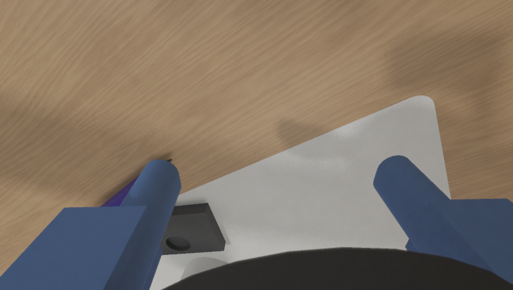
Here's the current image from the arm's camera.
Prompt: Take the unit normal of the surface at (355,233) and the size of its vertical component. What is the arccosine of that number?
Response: 0°

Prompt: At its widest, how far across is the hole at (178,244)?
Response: 2.8 centimeters

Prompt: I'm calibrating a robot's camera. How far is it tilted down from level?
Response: 55°

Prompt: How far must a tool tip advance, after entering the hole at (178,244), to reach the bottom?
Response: 0.5 centimeters

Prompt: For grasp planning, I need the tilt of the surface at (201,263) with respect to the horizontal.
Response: 82°

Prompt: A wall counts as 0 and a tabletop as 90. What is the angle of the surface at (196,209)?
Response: 0°

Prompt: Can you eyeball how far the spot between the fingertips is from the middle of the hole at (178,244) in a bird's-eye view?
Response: 20.3 centimeters

